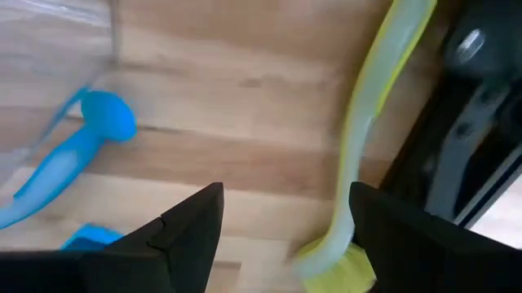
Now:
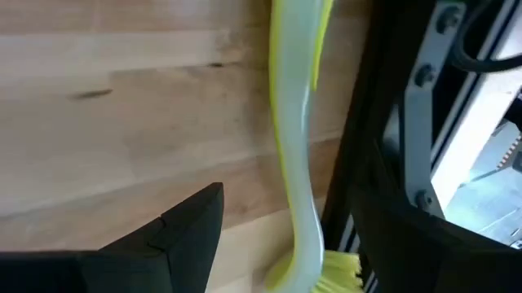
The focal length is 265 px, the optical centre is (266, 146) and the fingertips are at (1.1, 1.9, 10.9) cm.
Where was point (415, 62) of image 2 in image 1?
[457, 119]
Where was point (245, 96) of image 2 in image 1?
[333, 109]
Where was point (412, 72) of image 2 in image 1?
[453, 126]
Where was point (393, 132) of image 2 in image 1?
[428, 167]
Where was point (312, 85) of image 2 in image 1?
[377, 110]
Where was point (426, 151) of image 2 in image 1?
[452, 190]
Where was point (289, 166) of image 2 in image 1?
[346, 163]
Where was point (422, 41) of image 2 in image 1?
[465, 105]
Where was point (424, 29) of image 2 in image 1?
[469, 98]
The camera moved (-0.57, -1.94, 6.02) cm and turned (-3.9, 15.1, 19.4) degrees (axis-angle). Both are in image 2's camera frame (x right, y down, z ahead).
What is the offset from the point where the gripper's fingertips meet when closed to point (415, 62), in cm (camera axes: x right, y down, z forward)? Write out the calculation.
In image 1: (457, 119)
Lens distortion: small
Corrected for the turn = (457, 119) rotated by (3.9, -15.1, -19.4) degrees = (350, 61)
Shift in x = 350 - 415 = -65 px
Pixels from centre = 350 - 266 = 84 px
Depth = (focal length × move right - pixels from centre × move ahead) / shift = (265 × (-0.57) - 84 × 6.02) / (-65) = (-151.05 - 505.68) / (-65) = -656.73 / (-65) = 10.1 cm
Right of the camera = (x - centre x) × depth / focal length = (415 - 266) × 10.1 / 265 = 5.7 cm
Down from the camera = (y - centre y) × depth / focal length = (62 - 146) × 10.1 / 265 = -3.2 cm
From the fingertips = (right, down, depth) - fingertips = (5.7, -3.2, 10.1) - (1.1, 1.9, 10.9) = (4.6, -5.1, -0.8) cm
Between the fingers? no
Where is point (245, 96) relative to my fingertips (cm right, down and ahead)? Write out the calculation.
In image 1: (333, 109)
Lens distortion: small, but there's too little parallax to triangulate reliably
Estimated depth ≈ 10.4 cm
Right of the camera = (x - centre x) × depth / focal length = (245 - 266) × 10.4 / 265 = -0.8 cm
Down from the camera = (y - centre y) × depth / focal length = (96 - 146) × 10.4 / 265 = -2.0 cm
From the fingertips = (right, down, depth) - fingertips = (-0.8, -2.0, 10.4) - (1.1, 1.9, 10.9) = (-1.9, -3.9, -0.5) cm
Between the fingers? no
